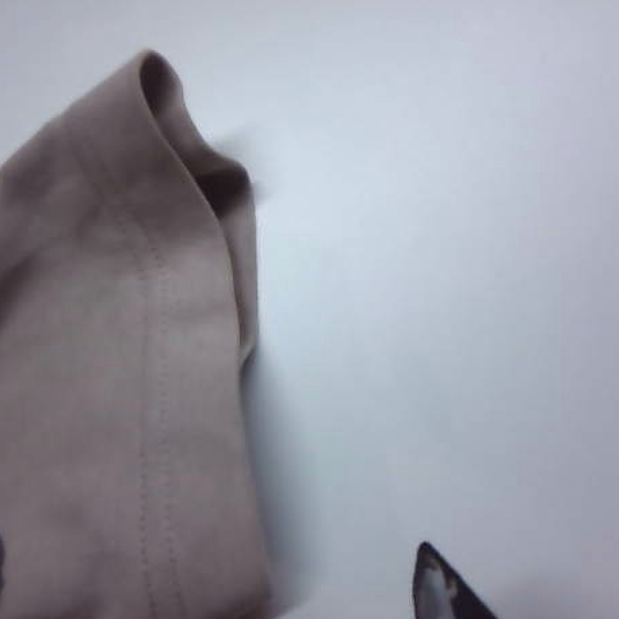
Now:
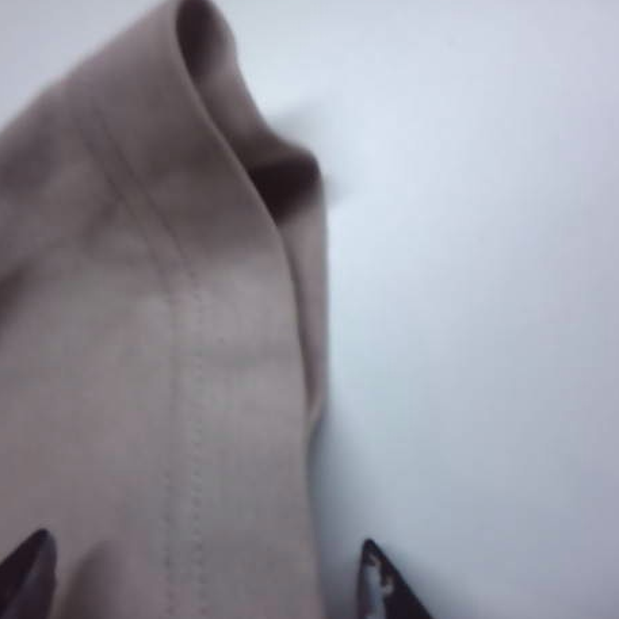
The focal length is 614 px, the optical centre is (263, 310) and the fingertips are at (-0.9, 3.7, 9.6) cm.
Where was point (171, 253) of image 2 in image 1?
[141, 241]
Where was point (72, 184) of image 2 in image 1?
[68, 192]
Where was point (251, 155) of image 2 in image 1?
[197, 167]
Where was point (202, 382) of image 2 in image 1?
[166, 333]
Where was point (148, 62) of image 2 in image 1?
[121, 102]
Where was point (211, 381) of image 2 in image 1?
[172, 331]
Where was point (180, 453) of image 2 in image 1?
[150, 382]
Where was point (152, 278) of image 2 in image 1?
[128, 260]
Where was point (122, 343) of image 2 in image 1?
[106, 310]
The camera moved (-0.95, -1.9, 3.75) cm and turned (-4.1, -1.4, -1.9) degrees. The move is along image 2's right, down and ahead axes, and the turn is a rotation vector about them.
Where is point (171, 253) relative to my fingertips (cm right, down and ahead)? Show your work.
Same point in image 1: (141, 241)
Lens distortion: small
Corrected for the turn = (141, 241) rotated by (4.1, 1.4, 1.9) degrees = (158, 193)
Disparity in y = 193 − 253 = -60 px
Pixels from centre = 193 − 310 = -117 px
Depth = (focal length × move down − pixels from centre × move ahead) / disparity = (614 × (-1.9) − (-117) × 3.75) / (-60) = (-1166.6 − (-438.75)) / (-60) = -727.85 / (-60) = 12.1 cm
Right of the camera = (x − centre x) × depth / focal length = (171 − 263) × 12.1 / 614 = -1.8 cm
Down from the camera = (y − centre y) × depth / focal length = (253 − 310) × 12.1 / 614 = -1.1 cm
From the fingertips = (right, down, depth) − fingertips = (-1.8, -1.1, 12.1) − (-0.9, 3.7, 9.6) = (-0.9, -4.8, 2.5) cm
Between the fingers? no
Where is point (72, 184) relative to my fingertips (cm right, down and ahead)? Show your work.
Same point in image 1: (68, 192)
Lens distortion: small
Corrected for the turn = (68, 192) rotated by (4.1, 1.4, 1.9) degrees = (86, 141)
Disparity in y = 141 − 184 = -43 px
Pixels from centre = 141 − 310 = -169 px
Depth = (focal length × move down − pixels from centre × move ahead) / disparity = (614 × (-1.9) − (-169) × 3.75) / (-43) = (-1166.6 − (-633.75)) / (-43) = -532.85 / (-43) = 12.4 cm
Right of the camera = (x − centre x) × depth / focal length = (72 − 263) × 12.4 / 614 = -3.9 cm
Down from the camera = (y − centre y) × depth / focal length = (184 − 310) × 12.4 / 614 = -2.5 cm
From the fingertips = (right, down, depth) − fingertips = (-3.9, -2.5, 12.4) − (-0.9, 3.7, 9.6) = (-3.0, -6.2, 2.8) cm
Between the fingers? no
